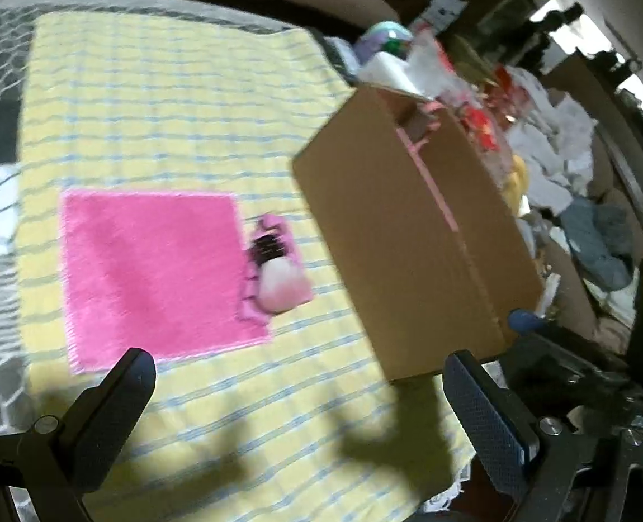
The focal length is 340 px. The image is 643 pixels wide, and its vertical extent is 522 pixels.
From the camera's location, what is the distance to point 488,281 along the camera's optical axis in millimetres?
438

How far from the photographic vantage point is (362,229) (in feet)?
1.137

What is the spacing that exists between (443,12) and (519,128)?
1019 mm

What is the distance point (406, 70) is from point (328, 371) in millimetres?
557

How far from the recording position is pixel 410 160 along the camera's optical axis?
0.947ft

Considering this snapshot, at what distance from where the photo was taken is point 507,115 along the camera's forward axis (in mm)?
706

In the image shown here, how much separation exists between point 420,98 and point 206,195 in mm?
277

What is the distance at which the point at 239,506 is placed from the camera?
0.221m

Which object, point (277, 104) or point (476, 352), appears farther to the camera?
point (277, 104)

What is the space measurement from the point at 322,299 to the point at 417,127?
0.781ft

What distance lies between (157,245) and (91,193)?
3.11 inches

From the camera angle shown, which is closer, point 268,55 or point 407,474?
point 407,474

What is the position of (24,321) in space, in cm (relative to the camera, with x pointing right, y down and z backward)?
(-21.9, 4.7, -18.4)

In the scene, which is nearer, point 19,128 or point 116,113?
point 19,128

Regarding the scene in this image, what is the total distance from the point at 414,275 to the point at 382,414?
0.154 meters

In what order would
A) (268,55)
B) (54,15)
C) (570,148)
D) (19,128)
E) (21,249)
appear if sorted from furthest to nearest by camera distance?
1. (570,148)
2. (268,55)
3. (54,15)
4. (19,128)
5. (21,249)

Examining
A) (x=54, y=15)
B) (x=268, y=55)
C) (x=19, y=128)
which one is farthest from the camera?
(x=268, y=55)

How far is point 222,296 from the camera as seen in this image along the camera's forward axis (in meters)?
0.293

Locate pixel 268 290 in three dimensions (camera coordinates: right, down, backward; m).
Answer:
(-0.044, 0.025, -0.288)

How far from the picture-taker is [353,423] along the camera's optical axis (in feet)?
1.033

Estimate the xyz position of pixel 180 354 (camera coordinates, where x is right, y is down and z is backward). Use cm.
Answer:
(-11.1, 7.5, -25.1)

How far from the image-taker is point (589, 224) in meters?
1.139

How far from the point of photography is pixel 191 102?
0.364 metres
